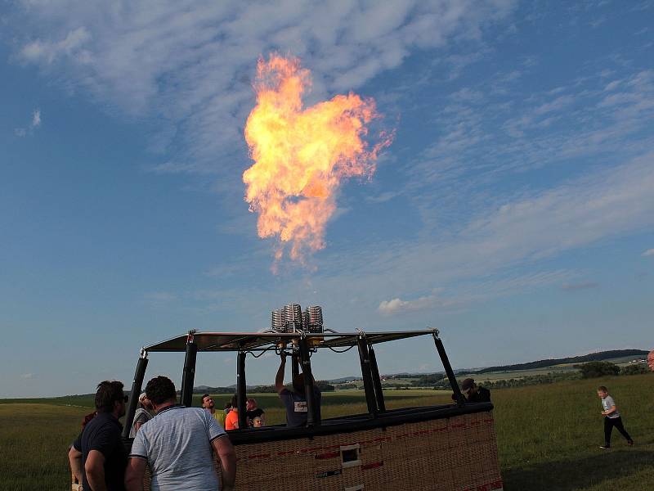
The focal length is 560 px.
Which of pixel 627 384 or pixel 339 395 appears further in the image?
pixel 339 395

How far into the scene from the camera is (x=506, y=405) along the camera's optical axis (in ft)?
90.9

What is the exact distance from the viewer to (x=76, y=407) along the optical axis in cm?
6034

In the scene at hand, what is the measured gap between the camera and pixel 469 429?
7797mm

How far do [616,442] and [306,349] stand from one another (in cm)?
1057

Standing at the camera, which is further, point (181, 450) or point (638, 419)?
point (638, 419)

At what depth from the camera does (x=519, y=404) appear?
27125mm

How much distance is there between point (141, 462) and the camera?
4.02 metres

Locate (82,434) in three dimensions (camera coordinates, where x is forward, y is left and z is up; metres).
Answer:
(4.48, 1.93, -1.50)

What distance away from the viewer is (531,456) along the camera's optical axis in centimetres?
1240

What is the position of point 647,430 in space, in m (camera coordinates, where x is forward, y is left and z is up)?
(14.95, -8.47, -4.90)

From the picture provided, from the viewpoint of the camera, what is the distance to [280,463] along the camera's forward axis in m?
5.86

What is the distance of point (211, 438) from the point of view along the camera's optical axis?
412 cm

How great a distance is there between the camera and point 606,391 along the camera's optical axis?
42.2 ft

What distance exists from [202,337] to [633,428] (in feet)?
46.4

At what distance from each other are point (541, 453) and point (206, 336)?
9.57m

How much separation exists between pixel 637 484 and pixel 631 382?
30120 millimetres

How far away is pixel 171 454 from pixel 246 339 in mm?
3226

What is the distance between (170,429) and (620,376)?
5751 cm

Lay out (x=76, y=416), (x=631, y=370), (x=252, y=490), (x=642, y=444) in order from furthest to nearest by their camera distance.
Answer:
(x=631, y=370) → (x=76, y=416) → (x=642, y=444) → (x=252, y=490)

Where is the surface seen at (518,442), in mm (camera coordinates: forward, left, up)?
(14516, -4927, -5053)

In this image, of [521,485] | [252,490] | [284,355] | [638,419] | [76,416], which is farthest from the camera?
[76,416]

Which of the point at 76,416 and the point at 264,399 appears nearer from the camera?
the point at 76,416
